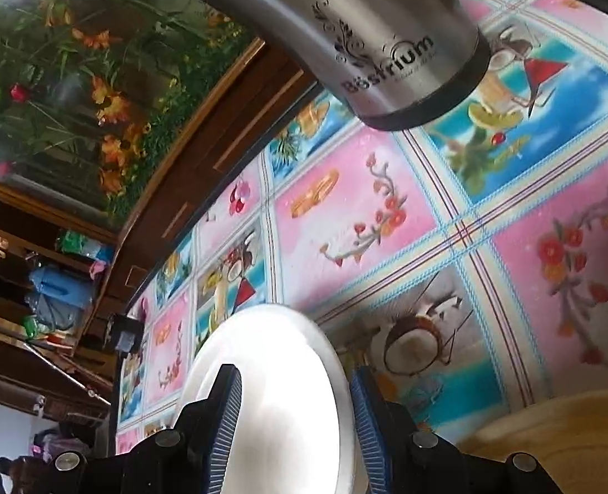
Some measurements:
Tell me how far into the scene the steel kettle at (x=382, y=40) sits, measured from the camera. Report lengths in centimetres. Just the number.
16.4
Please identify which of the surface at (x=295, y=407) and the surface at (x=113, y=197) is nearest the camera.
surface at (x=295, y=407)
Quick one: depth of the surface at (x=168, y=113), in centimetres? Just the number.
102.0
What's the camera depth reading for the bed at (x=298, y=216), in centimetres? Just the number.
Can't see any bed
